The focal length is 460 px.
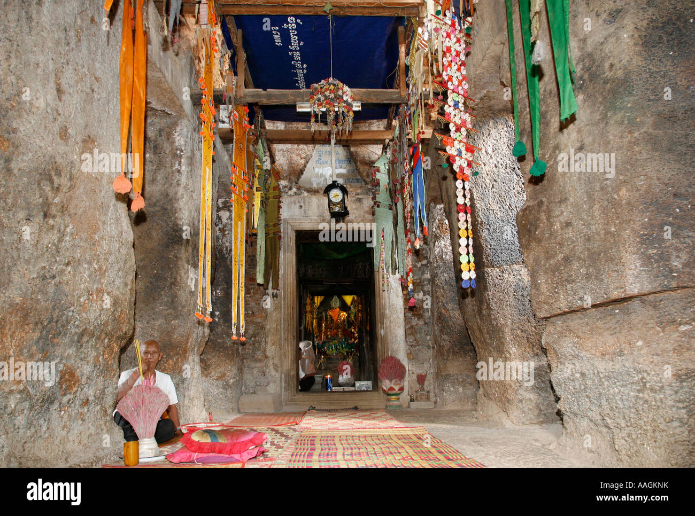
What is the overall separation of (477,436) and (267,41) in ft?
16.1

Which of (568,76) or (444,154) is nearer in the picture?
(568,76)

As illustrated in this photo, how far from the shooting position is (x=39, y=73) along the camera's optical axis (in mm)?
2236

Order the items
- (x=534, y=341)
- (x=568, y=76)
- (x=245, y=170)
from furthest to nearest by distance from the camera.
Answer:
(x=245, y=170) > (x=534, y=341) > (x=568, y=76)

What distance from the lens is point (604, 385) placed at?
98.3 inches

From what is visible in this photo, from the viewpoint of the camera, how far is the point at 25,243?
2145 mm

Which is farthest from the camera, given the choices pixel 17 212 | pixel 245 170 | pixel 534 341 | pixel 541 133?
pixel 245 170

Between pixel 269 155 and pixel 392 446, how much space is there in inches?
227

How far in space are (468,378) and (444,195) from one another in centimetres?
273

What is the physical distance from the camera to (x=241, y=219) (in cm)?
564

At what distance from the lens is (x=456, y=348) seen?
269 inches

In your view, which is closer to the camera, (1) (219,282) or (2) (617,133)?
(2) (617,133)

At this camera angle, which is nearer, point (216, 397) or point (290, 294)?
point (216, 397)

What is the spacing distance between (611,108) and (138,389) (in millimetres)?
3223

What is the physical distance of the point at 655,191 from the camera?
2314mm

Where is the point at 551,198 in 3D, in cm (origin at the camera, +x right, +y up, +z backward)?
(130, 38, -295)

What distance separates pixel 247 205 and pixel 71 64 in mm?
3769

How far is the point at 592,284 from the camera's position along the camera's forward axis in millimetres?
2592

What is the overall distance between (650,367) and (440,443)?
64.7 inches

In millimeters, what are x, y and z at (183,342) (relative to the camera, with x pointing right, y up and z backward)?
(-1615, -835, -4566)

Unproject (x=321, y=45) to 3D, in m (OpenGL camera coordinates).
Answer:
(-0.32, 2.59, -5.65)

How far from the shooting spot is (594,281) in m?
2.57

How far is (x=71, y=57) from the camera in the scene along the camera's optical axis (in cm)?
252
